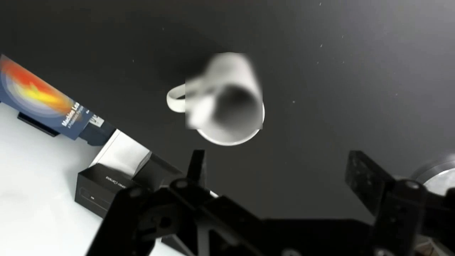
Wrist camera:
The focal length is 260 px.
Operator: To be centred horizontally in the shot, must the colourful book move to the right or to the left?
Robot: right
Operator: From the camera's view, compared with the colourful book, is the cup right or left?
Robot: right
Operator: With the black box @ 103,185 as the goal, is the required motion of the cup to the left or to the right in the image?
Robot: left
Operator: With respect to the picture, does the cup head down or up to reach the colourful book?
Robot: up
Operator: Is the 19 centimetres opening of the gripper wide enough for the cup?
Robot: yes
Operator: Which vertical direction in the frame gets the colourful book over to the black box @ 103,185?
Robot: down
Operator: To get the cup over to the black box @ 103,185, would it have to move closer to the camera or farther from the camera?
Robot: farther
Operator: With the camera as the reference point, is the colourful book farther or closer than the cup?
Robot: farther
